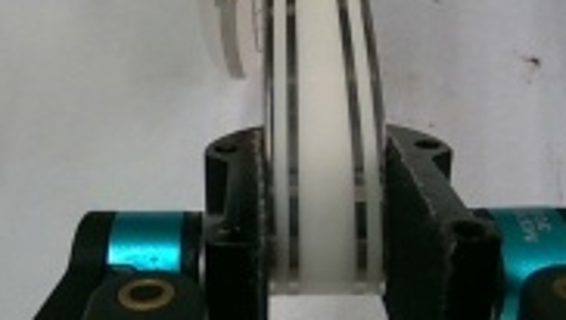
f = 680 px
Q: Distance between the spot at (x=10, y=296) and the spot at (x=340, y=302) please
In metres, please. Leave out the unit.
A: 0.106
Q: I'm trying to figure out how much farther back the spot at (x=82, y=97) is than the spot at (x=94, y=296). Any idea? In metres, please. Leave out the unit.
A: 0.174
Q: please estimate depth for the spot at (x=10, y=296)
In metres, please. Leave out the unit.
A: 0.211
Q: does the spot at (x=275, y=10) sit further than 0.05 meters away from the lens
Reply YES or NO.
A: YES
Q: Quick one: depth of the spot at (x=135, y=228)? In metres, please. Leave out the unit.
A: 0.081
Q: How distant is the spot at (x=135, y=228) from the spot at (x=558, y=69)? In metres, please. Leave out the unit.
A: 0.227
